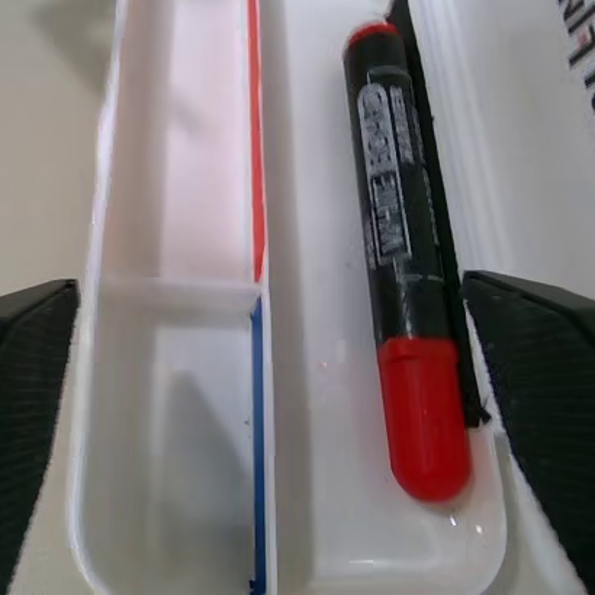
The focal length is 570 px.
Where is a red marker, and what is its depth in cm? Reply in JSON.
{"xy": [404, 319], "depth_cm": 12.9}
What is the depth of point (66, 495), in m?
0.12
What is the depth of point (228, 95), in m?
0.17
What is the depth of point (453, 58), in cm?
15.2
